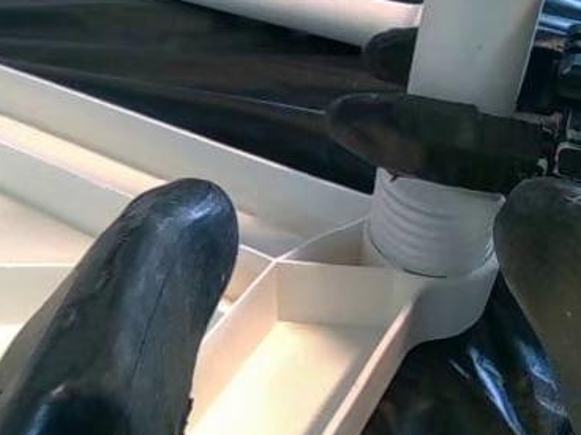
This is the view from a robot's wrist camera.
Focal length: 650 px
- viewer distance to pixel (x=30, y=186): 296 millimetres.
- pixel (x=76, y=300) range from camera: 68 millimetres.
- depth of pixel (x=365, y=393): 205 millimetres.
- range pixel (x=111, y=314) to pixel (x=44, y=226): 241 millimetres.
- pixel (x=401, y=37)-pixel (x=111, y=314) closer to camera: Pixel (x=111, y=314).
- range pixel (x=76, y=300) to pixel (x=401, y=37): 211 millimetres.
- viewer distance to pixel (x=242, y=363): 231 millimetres.
